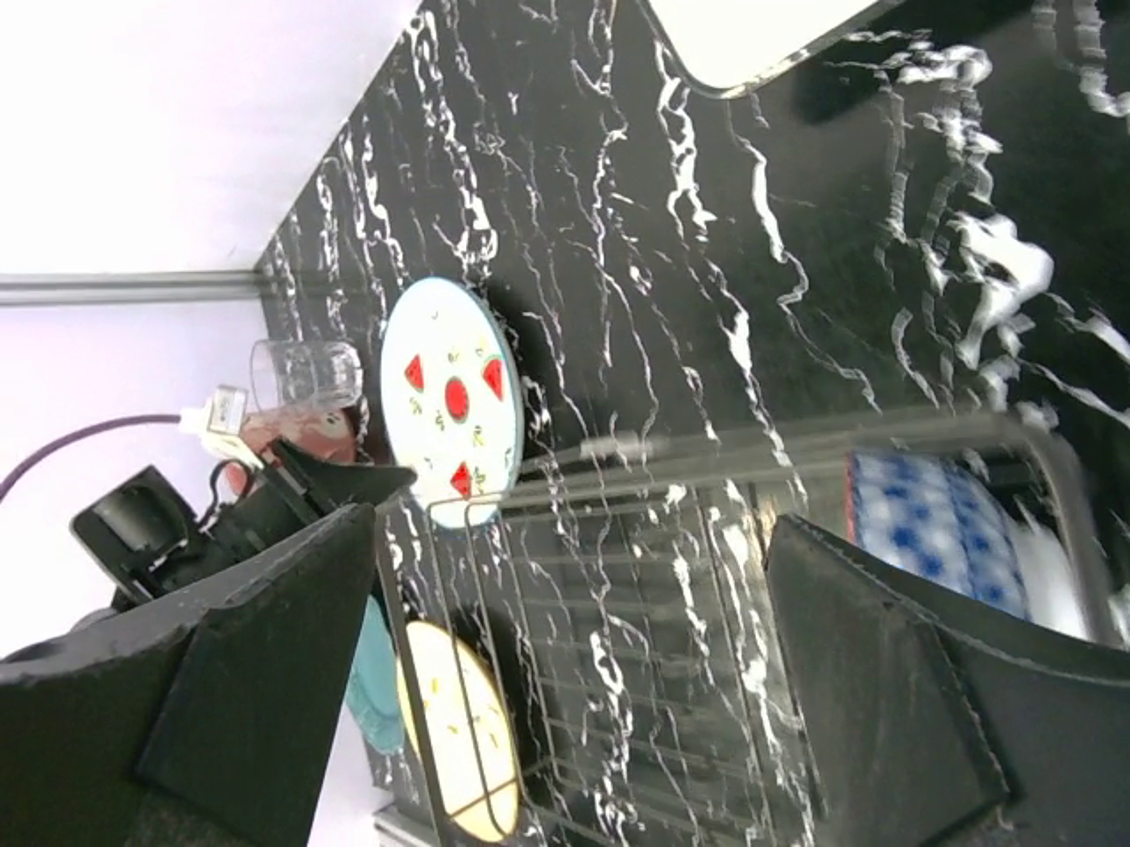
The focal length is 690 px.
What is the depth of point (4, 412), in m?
0.754
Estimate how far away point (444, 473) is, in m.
0.606
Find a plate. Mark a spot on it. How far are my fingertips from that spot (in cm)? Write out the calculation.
Where the fingertips would meet: at (563, 521), depth ≈ 14.9 cm
Plate: at (452, 413), depth ≈ 57.9 cm
Ahead = object depth - fingertip depth = 57.9 - 14.9 = 43.0 cm
Right of the fingertips ≈ -9.8 cm
Down from the fingertips ≈ -3.4 cm
Straight-line distance = √(ahead² + right² + down²) = √(43.0² + (-9.8)² + (-3.4)²) = 44.2 cm
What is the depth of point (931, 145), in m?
0.277
